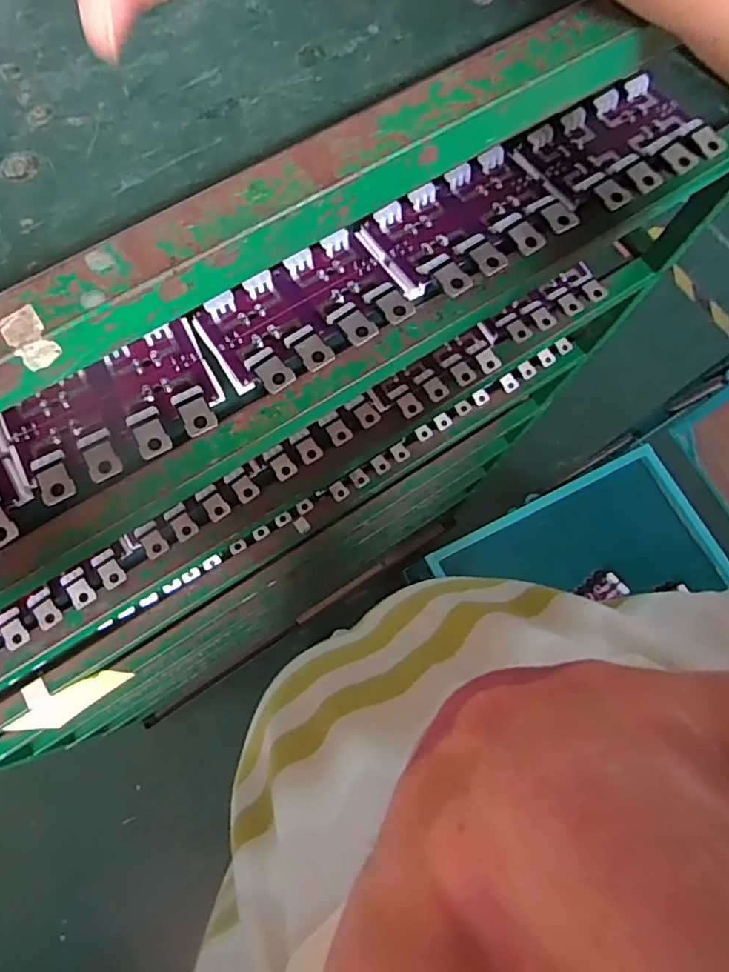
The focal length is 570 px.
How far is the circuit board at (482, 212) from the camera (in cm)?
32.1
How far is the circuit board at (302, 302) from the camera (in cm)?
30.5
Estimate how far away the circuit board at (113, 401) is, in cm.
29.0
